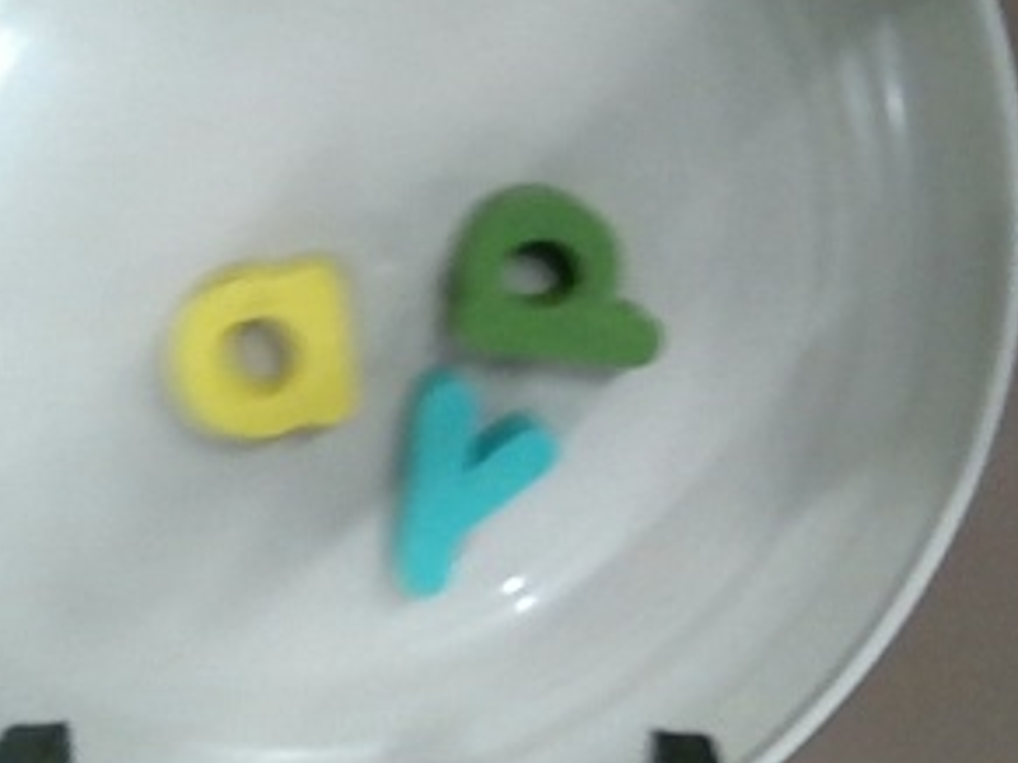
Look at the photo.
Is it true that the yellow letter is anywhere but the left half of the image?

no

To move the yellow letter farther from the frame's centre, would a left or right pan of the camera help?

right

